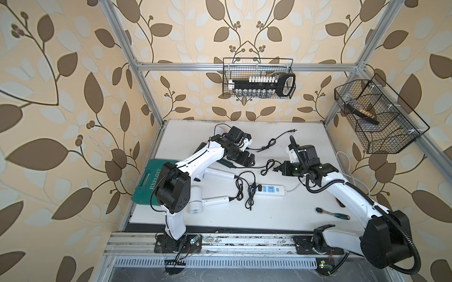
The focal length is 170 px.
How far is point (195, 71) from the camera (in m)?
0.975
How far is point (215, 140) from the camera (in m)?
0.636
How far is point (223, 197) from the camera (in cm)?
86.0
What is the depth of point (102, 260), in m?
0.725
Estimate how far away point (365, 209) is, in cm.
44.6
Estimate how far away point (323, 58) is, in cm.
91.1
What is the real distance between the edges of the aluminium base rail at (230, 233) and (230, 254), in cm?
8.2
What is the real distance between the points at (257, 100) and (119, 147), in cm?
82.3
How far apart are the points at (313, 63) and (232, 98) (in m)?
0.493
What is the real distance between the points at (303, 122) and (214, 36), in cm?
80.5
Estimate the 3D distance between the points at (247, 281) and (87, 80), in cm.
98.3
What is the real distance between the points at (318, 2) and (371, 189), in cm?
90.1
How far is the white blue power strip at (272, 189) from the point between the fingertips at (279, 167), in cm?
12.8
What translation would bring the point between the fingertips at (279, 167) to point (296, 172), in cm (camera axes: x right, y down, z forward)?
3.4, -0.1, -13.6
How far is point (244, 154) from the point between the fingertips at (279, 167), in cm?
20.5
